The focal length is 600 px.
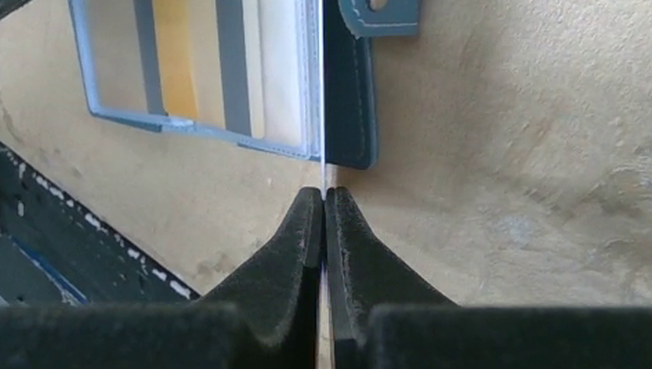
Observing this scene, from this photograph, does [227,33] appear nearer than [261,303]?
No

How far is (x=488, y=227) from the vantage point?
166 millimetres

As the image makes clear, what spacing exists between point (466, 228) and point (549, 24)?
0.202 feet

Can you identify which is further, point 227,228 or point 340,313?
point 227,228

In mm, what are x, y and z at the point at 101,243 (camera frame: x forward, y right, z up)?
(319, -118, -31)

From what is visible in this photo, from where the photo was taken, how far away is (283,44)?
17.5cm

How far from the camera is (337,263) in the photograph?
0.095 meters

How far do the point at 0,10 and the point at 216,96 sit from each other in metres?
0.070

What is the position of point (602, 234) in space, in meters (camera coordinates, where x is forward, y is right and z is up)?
(0.146, 0.067, -0.012)

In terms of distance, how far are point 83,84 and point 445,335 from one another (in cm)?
28.2

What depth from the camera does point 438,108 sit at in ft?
0.535

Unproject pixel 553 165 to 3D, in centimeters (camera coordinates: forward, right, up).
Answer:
(14.8, 5.6, 0.5)

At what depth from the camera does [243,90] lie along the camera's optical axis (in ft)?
0.627

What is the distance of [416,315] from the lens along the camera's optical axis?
3.4 centimetres

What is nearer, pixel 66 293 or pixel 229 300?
pixel 229 300

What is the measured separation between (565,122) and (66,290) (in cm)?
31.9

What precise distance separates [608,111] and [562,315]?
0.380 ft

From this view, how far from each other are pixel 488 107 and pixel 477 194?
0.083ft

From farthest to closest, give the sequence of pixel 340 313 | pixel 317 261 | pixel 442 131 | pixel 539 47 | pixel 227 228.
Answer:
1. pixel 227 228
2. pixel 442 131
3. pixel 539 47
4. pixel 317 261
5. pixel 340 313

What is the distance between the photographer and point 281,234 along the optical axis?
0.363 feet

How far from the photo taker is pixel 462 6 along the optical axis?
148 millimetres

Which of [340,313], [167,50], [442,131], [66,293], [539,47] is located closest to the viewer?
[340,313]

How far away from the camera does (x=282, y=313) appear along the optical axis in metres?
0.076
